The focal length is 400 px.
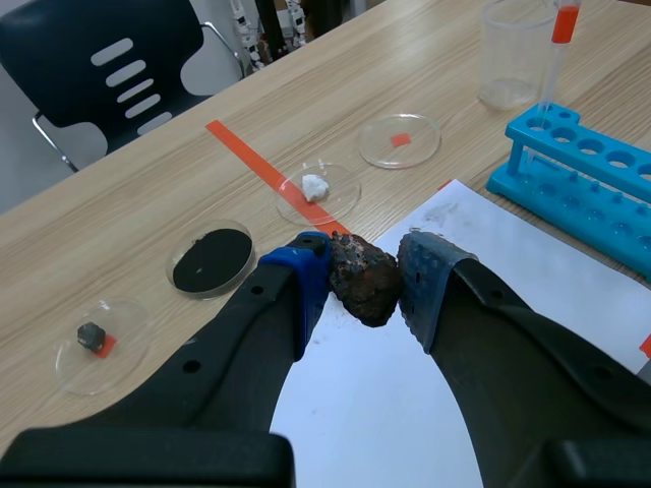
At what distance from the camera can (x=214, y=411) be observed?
6.9cm

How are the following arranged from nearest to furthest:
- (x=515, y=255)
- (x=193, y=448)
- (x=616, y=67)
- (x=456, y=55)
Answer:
(x=193, y=448), (x=515, y=255), (x=616, y=67), (x=456, y=55)

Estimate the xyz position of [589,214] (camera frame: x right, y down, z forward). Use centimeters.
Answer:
(21.5, -3.1, 32.8)

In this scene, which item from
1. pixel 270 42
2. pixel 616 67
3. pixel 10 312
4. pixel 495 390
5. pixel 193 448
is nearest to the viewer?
pixel 193 448

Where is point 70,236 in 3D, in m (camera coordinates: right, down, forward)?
(-0.301, -0.018, 0.462)

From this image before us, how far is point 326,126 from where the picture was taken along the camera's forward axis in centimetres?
49.8

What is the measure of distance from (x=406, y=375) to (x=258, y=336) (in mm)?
223

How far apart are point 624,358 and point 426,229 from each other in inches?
6.93

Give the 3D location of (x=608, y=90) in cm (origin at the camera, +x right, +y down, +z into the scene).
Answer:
(31.1, -17.9, 44.0)

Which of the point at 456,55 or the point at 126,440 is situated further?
the point at 456,55

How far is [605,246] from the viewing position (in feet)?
1.009

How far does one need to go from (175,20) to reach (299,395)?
3.637 feet

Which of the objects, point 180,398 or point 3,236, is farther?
point 3,236

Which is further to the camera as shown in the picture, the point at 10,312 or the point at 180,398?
the point at 10,312

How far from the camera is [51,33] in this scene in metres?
0.869

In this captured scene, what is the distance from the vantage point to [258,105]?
1.831ft

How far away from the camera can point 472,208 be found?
373 mm

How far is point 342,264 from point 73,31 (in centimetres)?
108.6

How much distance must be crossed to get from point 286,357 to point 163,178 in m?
0.443

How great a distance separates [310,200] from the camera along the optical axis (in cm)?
41.7

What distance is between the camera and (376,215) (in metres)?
0.392

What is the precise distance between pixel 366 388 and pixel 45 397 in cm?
27.3

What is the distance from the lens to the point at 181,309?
14.38 inches
